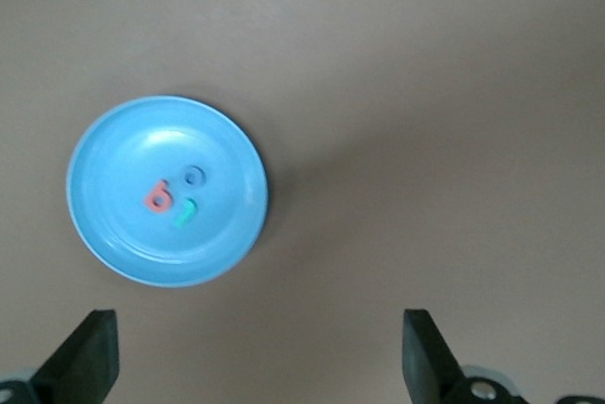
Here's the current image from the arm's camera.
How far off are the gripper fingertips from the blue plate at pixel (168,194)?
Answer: 0.355 meters
